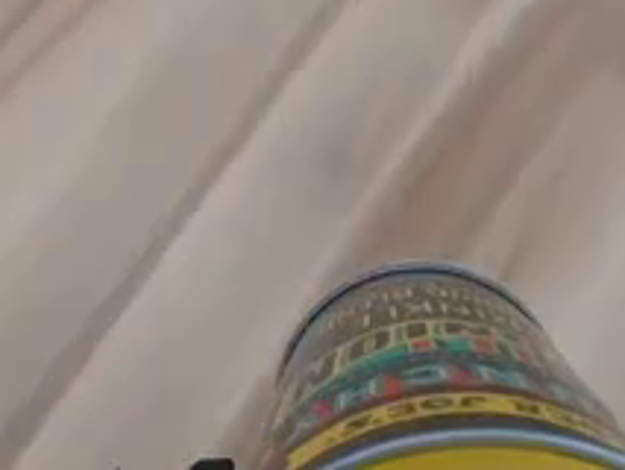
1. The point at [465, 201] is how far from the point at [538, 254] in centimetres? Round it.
approx. 3 centimeters
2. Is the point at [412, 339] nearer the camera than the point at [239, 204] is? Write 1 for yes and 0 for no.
1
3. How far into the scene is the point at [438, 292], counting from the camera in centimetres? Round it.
approx. 13 centimeters
